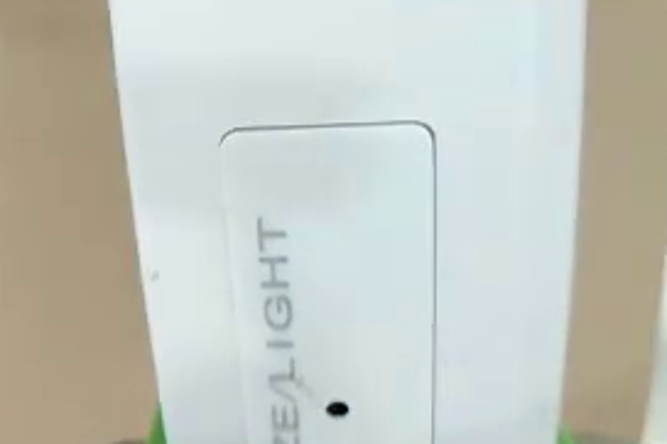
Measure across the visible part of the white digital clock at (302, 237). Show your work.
True span ≈ 4.6 cm
Endpoints: (139, 247), (575, 223)
Apparent span = √((575 − 139)² + (247 − 223)²) = 437 px
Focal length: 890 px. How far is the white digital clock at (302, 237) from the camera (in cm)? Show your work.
Depth = focal length × true span ÷ apparent span = 890 × 4.6 ÷ 437 = 9.4 cm
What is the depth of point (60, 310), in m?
0.40
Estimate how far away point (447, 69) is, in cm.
8.5
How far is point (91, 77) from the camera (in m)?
0.40
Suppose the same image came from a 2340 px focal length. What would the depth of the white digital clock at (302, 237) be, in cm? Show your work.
Depth = focal length × true span ÷ apparent span = 2340 × 4.6 ÷ 437 = 24.6 cm
